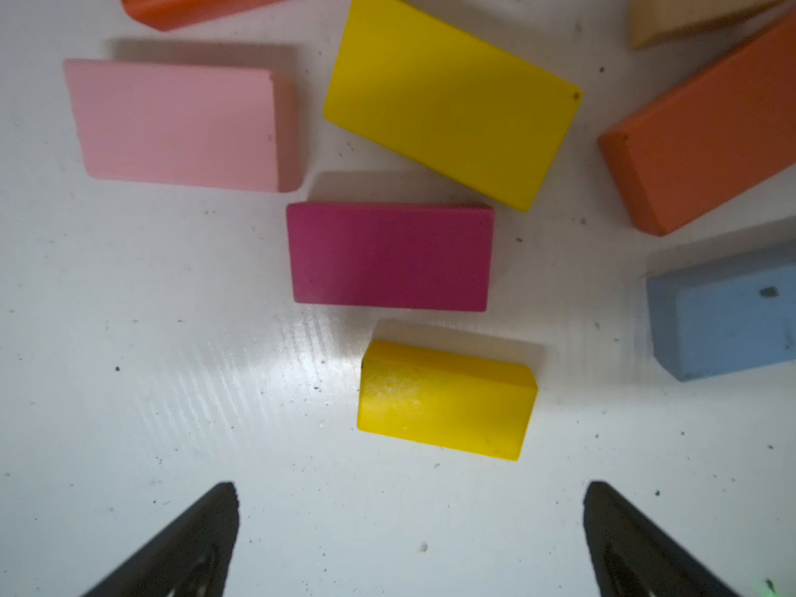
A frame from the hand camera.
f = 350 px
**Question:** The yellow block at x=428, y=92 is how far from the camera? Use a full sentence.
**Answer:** As far as I can tell, the yellow block at x=428, y=92 is 9.2 cm from the camera.

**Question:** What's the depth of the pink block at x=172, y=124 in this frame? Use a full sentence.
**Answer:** The picture puts the pink block at x=172, y=124 at a depth of 9.7 cm.

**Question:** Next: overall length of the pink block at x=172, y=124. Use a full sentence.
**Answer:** The true length of the pink block at x=172, y=124, not its pixel size, is 6.1 cm.

